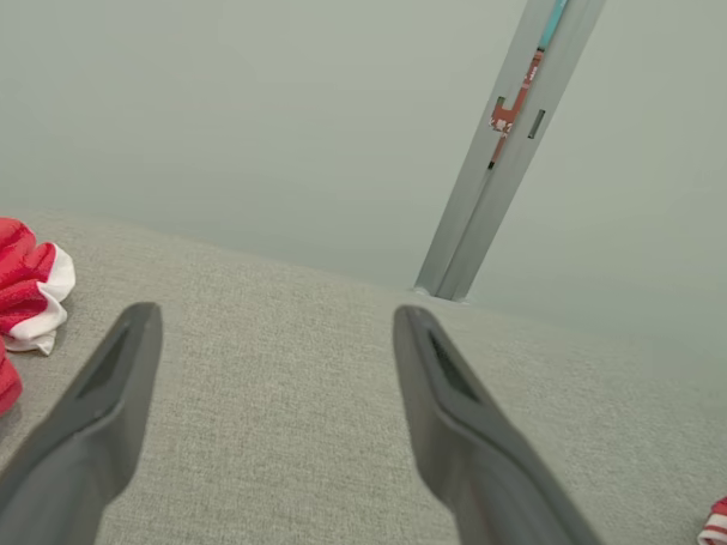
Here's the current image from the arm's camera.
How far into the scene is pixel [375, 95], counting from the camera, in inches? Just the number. 28.0
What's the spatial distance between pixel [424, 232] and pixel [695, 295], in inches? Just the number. 14.8
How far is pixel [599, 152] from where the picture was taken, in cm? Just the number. 76.9
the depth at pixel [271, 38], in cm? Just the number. 67.2
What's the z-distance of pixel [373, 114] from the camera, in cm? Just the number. 72.0
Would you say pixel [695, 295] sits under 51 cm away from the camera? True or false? false
